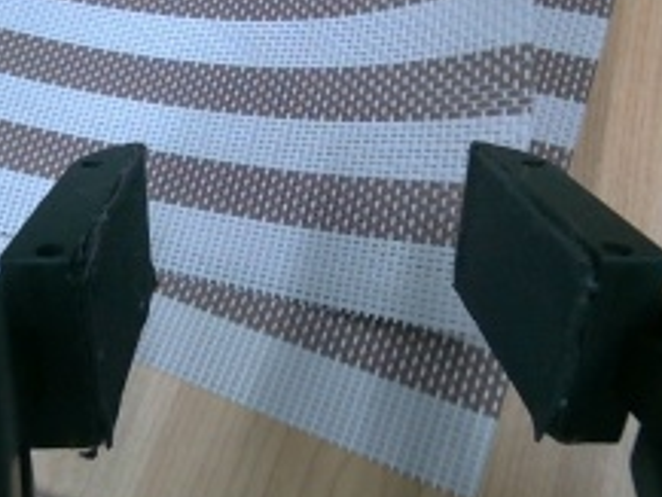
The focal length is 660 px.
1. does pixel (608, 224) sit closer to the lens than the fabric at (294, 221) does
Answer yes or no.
yes
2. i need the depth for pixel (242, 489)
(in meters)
0.121 meters
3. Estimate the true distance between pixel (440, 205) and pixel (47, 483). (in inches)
3.7 inches
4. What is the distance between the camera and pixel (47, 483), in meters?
0.124 meters
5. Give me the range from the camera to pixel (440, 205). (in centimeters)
13.7 centimeters
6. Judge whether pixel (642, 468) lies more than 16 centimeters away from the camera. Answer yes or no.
no
